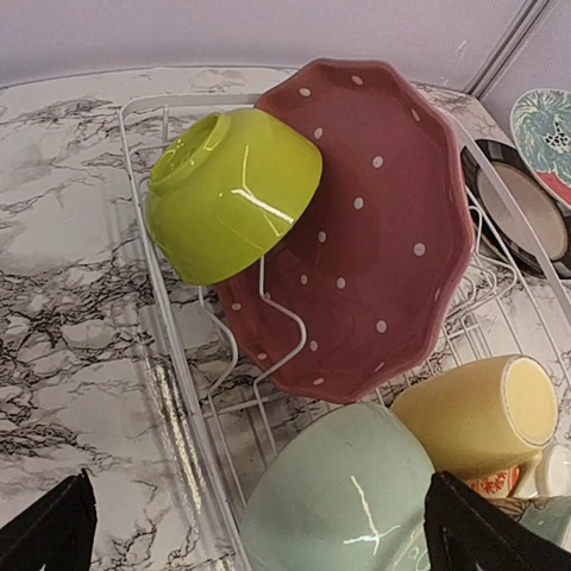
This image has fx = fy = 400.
Question: What's the image-vertical offset of the lime-green ceramic bowl at <236, 181> from the gripper's line in the wrist camera?
Answer: up 0.058 m

Question: Which direction, left or right, aligns the end effector with the lime-green ceramic bowl at <236, 181>?
Answer: left

Question: How far must you still advance to be level with the lime-green ceramic bowl at <236, 181>?
Answer: roughly 0.131 m

Question: Quick check: fingertips to the rack at <243, 421>, along the approach axis, how far?
Answer: roughly 0.147 m

Question: Would the yellow mug at <481, 416> remain out ahead of the end effector after it moves 0.13 m forward? Yes or no?
Answer: no

Question: Please report the left/right offset of the yellow mug at <481, 416> from the gripper.
Answer: right 0.124 m

